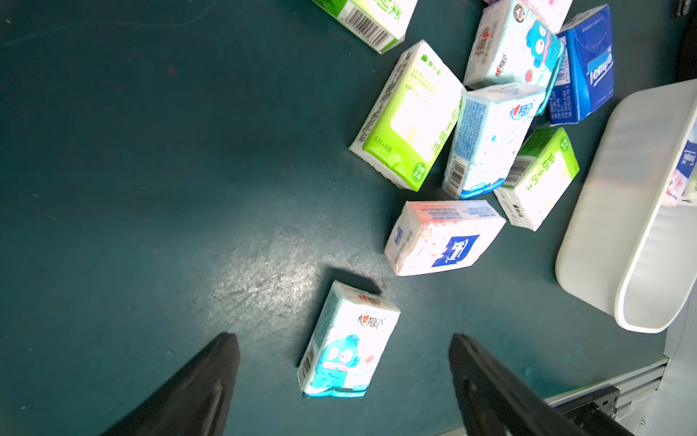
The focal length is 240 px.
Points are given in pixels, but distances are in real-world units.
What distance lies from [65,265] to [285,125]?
0.443 ft

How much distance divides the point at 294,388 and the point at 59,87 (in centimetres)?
22.1

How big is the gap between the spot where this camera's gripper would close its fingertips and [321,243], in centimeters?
8.7

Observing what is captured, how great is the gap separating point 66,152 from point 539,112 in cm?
30.4

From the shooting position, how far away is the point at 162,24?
121mm

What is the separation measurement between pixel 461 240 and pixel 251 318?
0.16 metres

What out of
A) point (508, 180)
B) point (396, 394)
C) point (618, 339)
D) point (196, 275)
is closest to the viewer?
point (196, 275)

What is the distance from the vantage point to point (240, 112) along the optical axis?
0.462 ft

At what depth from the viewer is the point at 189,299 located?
0.15 meters

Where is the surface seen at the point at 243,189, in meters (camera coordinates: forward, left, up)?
(0.150, 0.063, 0.013)

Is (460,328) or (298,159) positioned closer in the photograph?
(298,159)

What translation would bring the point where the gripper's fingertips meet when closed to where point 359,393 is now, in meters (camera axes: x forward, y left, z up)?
(0.089, -0.010, -0.078)

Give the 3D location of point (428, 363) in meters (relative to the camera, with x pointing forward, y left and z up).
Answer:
(0.241, -0.081, -0.139)

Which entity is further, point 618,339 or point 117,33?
point 618,339

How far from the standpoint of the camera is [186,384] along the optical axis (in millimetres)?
69

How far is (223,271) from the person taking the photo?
15.5 cm

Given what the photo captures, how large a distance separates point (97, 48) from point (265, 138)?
82 mm

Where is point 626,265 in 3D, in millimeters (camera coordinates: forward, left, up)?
(209, -242, -42)

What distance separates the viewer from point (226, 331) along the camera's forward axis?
16.3 centimetres

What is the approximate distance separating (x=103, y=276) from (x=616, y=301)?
0.39m

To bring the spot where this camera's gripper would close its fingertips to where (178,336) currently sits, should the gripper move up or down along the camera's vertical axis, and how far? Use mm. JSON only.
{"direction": "down", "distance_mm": 23}

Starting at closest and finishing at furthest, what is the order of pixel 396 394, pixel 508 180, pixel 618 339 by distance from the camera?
pixel 508 180 → pixel 396 394 → pixel 618 339

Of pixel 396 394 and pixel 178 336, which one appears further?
pixel 396 394

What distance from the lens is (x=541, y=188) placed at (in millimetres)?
205

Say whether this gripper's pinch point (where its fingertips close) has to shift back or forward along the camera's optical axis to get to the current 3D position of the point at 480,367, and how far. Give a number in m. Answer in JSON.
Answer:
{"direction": "back", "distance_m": 0.018}

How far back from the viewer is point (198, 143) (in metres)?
0.14

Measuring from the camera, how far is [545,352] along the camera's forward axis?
31.4 centimetres
